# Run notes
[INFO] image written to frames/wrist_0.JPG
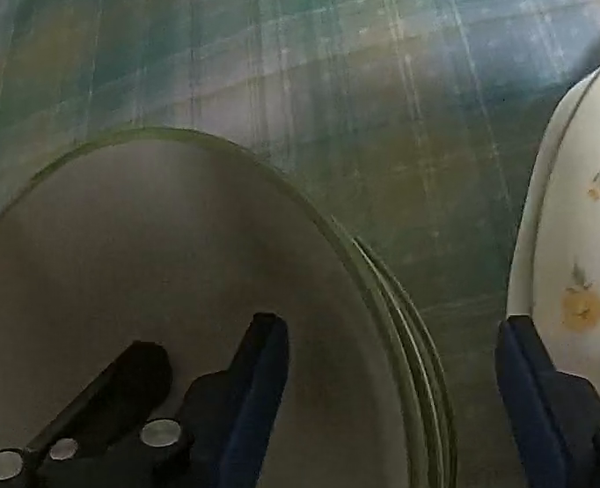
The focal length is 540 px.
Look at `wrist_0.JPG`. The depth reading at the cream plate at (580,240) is 12.3 cm.
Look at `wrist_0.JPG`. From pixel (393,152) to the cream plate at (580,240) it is 8.2 cm.
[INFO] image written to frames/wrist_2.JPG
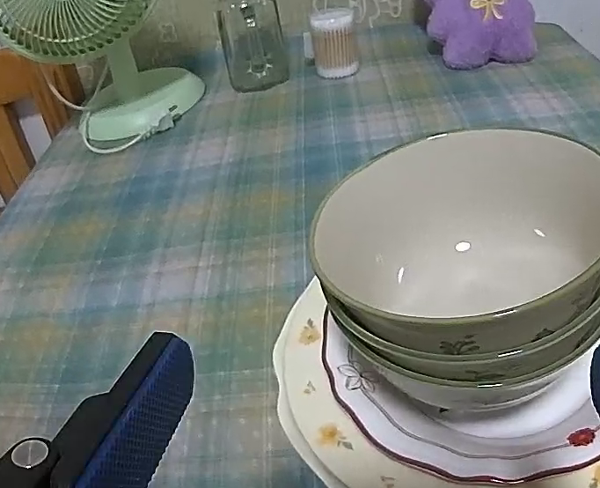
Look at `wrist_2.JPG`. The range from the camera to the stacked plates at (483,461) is 20.1 cm.
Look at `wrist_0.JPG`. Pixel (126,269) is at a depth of 12.5 cm.
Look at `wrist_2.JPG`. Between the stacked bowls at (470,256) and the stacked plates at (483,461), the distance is 9.1 cm.
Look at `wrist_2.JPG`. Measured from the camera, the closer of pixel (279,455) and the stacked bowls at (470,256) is the stacked bowls at (470,256).
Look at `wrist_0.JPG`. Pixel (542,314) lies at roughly 12.4 cm from the camera.
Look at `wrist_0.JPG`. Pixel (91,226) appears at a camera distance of 12.0 cm.
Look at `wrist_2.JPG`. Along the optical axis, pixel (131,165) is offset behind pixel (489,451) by 34.5 cm.
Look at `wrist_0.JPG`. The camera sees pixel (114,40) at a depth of 25.1 cm.
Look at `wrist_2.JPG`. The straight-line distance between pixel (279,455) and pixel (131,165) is 37.9 cm.
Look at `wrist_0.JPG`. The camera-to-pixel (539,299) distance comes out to 12.5 cm.
